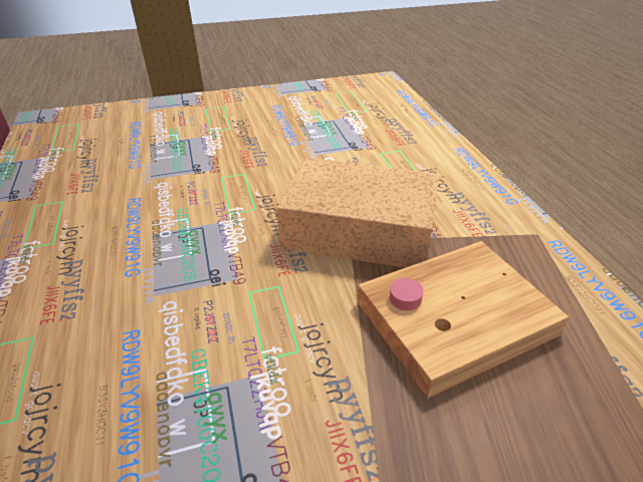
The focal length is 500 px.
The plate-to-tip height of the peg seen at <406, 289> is 1.2 cm.
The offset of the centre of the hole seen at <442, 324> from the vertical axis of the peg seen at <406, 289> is 4.3 cm.
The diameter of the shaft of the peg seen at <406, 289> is 3.0 cm.
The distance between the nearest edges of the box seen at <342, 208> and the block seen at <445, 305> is 0.8 cm.
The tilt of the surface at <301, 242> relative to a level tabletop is 90°.
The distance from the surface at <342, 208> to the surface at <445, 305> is 14.7 cm.
